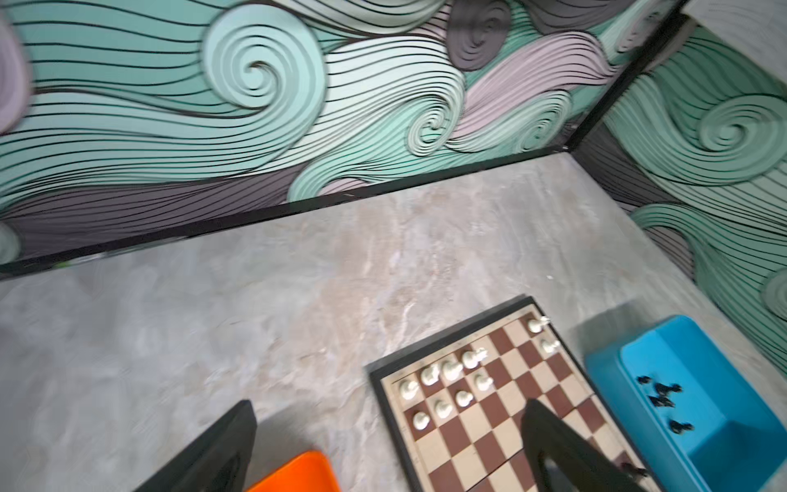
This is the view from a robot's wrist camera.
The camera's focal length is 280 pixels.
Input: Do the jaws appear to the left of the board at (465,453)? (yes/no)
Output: Yes.
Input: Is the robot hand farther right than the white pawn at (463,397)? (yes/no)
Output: No.
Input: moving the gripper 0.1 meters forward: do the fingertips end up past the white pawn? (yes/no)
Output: No.
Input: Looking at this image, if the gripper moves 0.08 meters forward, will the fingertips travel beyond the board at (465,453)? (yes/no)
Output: No.
